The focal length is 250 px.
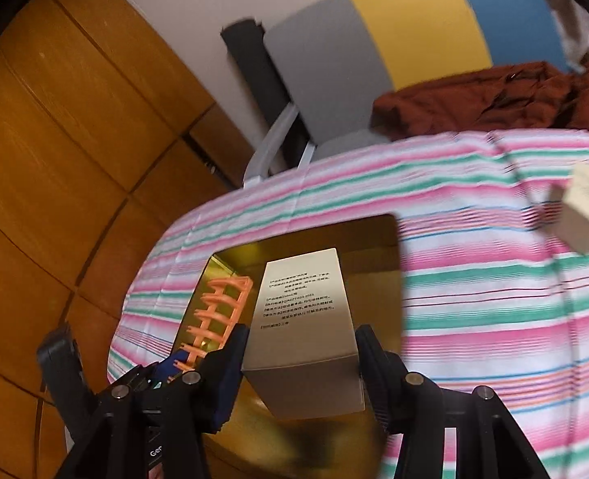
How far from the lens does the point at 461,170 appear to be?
0.861 feet

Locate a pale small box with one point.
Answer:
(584,214)

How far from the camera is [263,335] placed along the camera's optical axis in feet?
0.35

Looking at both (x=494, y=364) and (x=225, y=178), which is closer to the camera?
(x=494, y=364)

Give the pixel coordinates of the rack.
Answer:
[217, 308]

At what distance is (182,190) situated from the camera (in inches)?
36.98

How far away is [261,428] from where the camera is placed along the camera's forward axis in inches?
7.94

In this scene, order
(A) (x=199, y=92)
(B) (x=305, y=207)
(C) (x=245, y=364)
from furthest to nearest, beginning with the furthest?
(A) (x=199, y=92), (B) (x=305, y=207), (C) (x=245, y=364)

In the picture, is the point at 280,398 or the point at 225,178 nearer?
the point at 280,398

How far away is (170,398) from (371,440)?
177 millimetres

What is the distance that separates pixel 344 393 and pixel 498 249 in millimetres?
203

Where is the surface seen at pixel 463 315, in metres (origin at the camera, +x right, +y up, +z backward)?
(0.144, -0.062, -0.172)

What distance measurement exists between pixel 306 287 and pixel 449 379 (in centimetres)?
14.3

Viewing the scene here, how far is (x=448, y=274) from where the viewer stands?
202 mm

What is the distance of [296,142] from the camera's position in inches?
39.37

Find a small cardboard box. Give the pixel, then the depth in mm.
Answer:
(303,324), 109 mm

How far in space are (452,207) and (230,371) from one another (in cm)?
26.7

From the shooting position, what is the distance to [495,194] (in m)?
0.22

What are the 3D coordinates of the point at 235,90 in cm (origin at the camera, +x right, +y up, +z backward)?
(-30.4, 77.1, -110.3)

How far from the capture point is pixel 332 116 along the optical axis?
827 millimetres
